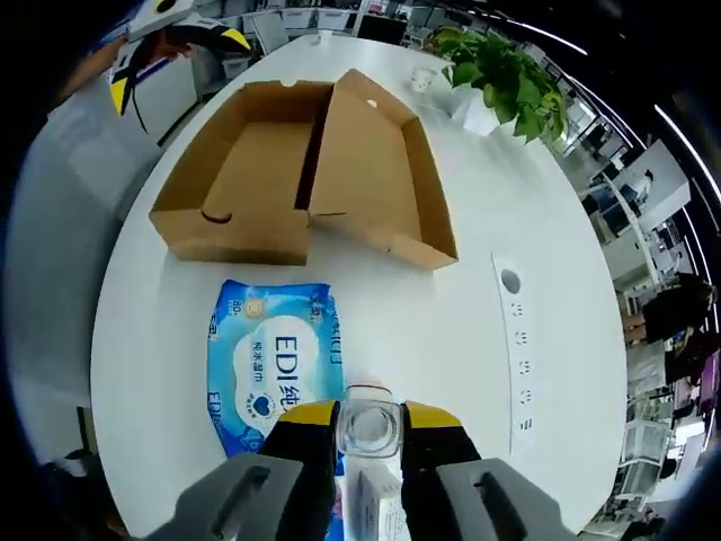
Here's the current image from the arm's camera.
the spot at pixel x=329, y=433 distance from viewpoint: 0.074 m
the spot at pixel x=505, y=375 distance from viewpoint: 0.259 m
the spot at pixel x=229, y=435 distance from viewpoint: 0.144 m
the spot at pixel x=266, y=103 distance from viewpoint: 0.276 m
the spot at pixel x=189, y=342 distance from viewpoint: 0.188 m
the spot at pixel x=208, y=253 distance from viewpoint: 0.201 m
